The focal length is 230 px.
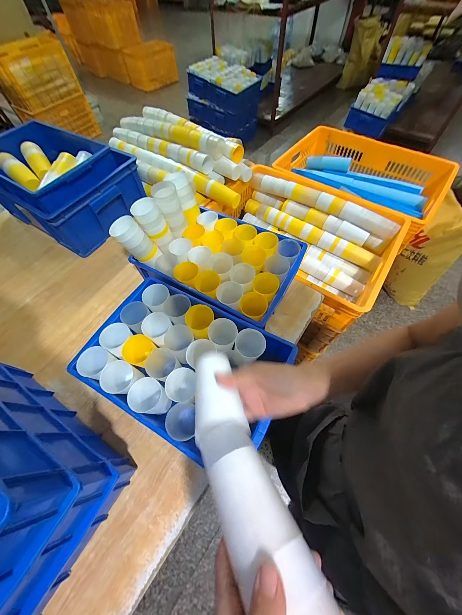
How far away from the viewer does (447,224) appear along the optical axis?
1.04m

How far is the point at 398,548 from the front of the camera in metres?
0.17

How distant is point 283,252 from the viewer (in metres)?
0.63

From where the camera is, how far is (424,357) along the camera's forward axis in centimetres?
21.0

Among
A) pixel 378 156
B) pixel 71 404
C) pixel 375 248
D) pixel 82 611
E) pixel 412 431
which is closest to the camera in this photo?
pixel 412 431

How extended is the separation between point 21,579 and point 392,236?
1140 millimetres

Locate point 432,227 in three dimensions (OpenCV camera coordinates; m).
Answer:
(0.964, -0.381, 1.085)

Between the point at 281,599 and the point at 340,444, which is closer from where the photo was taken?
the point at 281,599

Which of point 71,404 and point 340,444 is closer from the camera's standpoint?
point 340,444

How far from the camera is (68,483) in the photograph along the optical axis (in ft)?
0.94

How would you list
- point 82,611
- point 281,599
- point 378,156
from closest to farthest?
point 281,599, point 82,611, point 378,156

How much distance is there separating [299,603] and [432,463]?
0.430 feet

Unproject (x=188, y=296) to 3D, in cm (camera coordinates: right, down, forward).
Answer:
(-10.1, -2.7, 54.4)

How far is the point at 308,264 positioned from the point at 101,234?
2.441 feet

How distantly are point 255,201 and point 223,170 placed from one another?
0.22 meters

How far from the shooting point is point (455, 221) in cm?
103.2

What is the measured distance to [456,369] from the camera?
17.8cm

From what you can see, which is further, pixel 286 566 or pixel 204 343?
pixel 204 343

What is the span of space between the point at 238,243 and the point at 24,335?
641 mm

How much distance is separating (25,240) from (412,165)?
1.62 m

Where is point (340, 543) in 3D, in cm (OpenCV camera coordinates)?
(15.6, 33.7, 32.3)

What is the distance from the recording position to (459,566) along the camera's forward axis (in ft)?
0.44

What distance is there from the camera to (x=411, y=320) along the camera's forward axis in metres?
1.40
